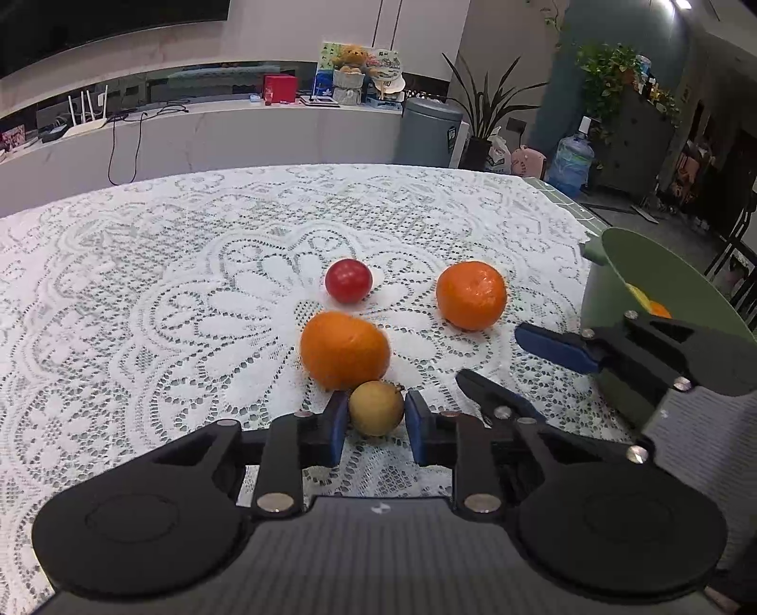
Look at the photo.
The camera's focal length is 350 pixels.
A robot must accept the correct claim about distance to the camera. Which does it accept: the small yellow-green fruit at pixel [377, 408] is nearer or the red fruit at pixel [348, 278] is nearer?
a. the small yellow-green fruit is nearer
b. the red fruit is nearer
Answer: a
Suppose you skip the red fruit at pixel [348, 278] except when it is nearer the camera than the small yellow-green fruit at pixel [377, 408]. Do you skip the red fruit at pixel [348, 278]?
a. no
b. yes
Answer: b
